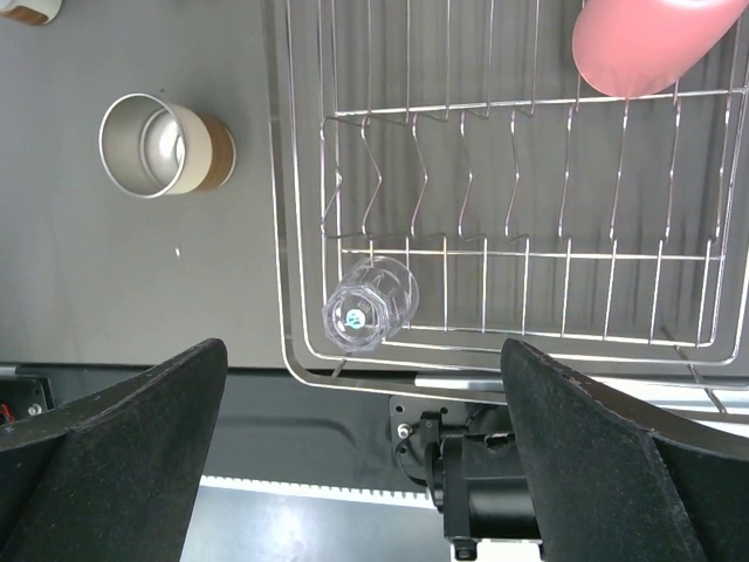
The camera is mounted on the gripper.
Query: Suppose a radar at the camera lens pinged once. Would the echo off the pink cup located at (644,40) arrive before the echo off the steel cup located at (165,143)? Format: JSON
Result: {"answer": "yes"}
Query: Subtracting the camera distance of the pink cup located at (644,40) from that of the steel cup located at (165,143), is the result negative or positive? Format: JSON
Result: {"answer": "positive"}
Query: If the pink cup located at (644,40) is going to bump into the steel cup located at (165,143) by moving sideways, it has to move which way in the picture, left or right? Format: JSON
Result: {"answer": "left"}
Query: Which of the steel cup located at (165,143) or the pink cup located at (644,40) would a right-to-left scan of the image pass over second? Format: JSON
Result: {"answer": "the steel cup"}
